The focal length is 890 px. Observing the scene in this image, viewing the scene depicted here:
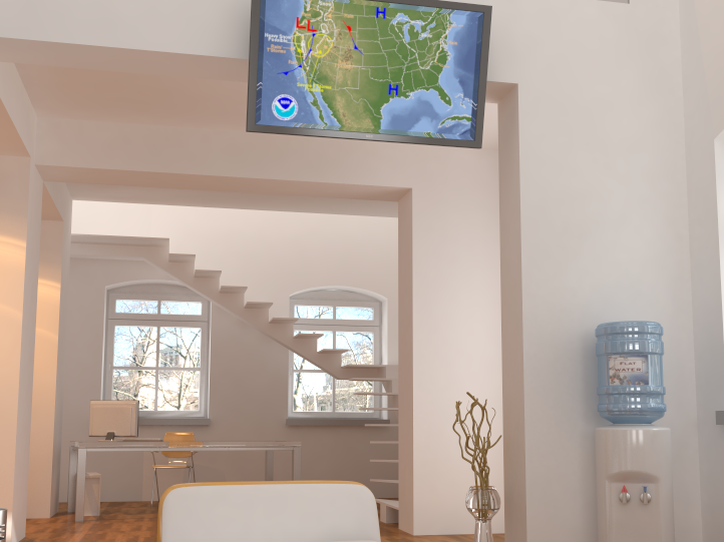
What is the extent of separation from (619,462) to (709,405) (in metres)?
0.84

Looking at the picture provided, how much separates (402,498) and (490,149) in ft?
10.6

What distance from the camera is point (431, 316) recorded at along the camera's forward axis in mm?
7704

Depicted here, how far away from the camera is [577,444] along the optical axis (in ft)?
17.0

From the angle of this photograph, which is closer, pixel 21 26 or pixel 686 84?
pixel 21 26

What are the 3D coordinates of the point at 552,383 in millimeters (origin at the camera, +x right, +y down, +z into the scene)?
(1123, 664, 5227)

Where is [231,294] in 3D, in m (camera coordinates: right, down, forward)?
(-1.57, 0.28, 10.65)

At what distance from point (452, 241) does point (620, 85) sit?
252cm

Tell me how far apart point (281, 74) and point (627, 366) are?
2523 mm

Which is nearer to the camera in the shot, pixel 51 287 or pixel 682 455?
pixel 682 455

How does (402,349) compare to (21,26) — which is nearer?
(21,26)

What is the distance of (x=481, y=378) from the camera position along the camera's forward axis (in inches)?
303

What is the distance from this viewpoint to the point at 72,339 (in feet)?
35.5

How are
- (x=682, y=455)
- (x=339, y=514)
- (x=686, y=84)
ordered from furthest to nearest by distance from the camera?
(x=686, y=84) → (x=682, y=455) → (x=339, y=514)

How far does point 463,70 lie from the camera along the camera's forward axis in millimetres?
5257

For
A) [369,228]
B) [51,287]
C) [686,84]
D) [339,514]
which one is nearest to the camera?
[339,514]

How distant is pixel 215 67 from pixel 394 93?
107cm

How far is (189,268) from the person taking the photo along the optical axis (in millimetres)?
10607

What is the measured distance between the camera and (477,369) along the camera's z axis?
771cm

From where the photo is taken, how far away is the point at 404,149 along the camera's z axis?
7915 mm

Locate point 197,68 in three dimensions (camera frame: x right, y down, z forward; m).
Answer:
(-0.97, -1.19, 5.31)

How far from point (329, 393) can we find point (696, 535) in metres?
8.61

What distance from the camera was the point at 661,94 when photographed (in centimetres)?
571
